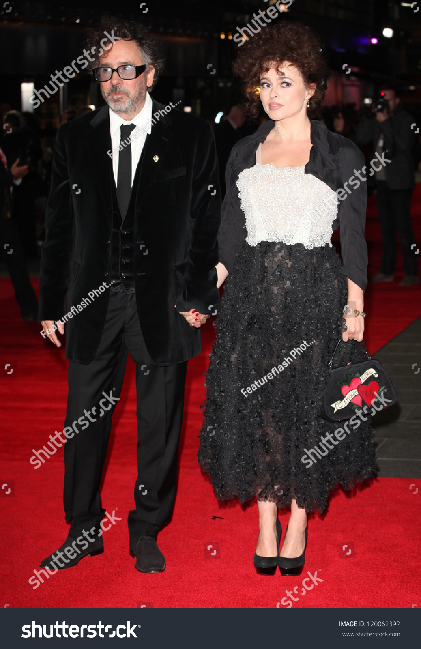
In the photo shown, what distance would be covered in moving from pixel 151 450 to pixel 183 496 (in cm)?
79

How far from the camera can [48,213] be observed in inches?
111

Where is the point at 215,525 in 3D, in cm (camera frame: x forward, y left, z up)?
(331, -2, -87)

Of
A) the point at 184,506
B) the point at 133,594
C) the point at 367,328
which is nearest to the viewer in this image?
the point at 133,594

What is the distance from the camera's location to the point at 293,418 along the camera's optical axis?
2.79 meters

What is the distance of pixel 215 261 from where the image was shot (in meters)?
2.83

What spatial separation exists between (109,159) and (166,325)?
0.63 m

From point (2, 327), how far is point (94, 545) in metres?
4.56

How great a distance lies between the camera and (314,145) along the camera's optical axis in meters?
2.72

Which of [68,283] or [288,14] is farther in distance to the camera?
[288,14]

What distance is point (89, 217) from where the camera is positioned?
2.74 m

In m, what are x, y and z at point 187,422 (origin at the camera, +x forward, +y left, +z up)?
(4.73, 0.14, -0.61)

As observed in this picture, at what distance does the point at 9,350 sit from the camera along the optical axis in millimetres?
6414

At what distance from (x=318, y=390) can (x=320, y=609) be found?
0.75 meters

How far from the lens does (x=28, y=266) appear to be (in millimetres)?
10648

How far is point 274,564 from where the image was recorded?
2.85 m

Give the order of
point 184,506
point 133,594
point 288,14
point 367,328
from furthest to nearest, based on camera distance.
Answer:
1. point 288,14
2. point 367,328
3. point 184,506
4. point 133,594

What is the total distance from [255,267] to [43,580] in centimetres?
138

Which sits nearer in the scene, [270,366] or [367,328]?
[270,366]

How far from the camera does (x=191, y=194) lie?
279cm

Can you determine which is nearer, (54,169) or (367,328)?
(54,169)

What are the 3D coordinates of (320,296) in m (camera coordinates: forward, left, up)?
(2.74, -0.39, 0.10)

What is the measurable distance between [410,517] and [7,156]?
6.67 m
